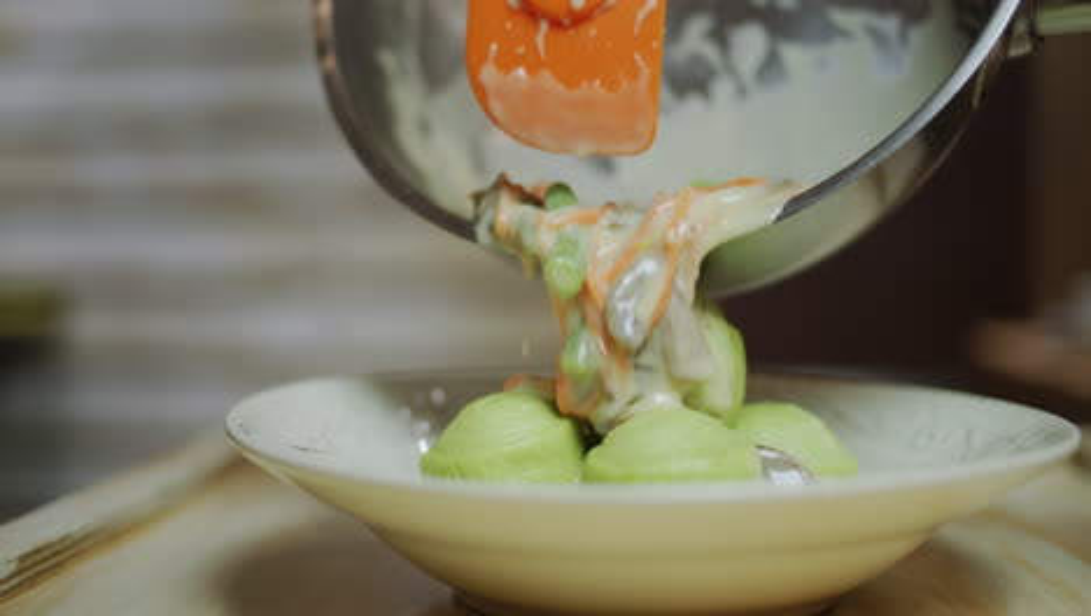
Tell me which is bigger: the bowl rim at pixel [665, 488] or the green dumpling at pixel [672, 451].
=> the bowl rim
